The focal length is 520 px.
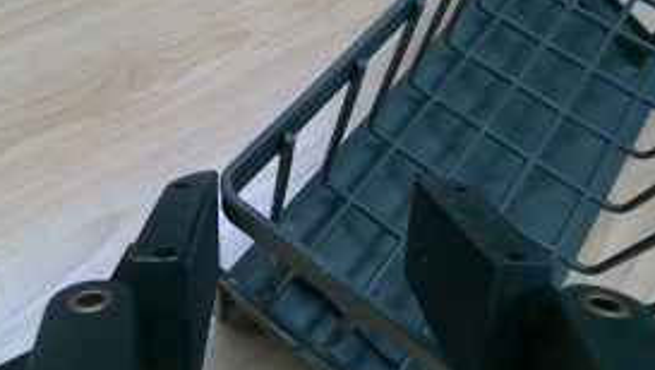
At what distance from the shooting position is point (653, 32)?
0.990 ft

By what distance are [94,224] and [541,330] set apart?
16.6 cm

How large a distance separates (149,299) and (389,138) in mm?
173

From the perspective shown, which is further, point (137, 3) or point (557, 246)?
point (137, 3)

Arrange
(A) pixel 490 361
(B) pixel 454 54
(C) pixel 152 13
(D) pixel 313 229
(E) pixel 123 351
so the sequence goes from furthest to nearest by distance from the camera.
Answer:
1. (B) pixel 454 54
2. (C) pixel 152 13
3. (D) pixel 313 229
4. (A) pixel 490 361
5. (E) pixel 123 351

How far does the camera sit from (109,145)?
0.688ft

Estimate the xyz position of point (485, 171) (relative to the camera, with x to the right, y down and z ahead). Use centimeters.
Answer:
(6.9, -0.6, 24.1)

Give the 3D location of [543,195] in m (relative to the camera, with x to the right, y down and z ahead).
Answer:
(0.094, 0.005, 0.242)

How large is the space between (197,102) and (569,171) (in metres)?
0.172

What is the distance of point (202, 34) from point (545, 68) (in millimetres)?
173

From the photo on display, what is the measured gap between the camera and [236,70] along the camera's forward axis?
0.240 m

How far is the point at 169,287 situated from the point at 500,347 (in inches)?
1.93

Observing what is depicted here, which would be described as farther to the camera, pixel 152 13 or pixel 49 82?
pixel 152 13

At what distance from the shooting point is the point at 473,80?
0.267 metres

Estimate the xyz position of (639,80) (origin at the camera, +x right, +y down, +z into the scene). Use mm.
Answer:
(160, -54, 289)

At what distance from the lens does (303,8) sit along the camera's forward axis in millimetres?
267

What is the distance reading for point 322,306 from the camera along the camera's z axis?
7.51 inches

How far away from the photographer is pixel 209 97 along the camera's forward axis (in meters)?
0.230

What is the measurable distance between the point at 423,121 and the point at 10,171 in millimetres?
181

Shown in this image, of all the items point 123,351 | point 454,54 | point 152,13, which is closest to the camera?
point 123,351

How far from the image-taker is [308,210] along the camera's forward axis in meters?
0.213

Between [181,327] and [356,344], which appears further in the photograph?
[356,344]

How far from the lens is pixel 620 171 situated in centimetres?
25.5
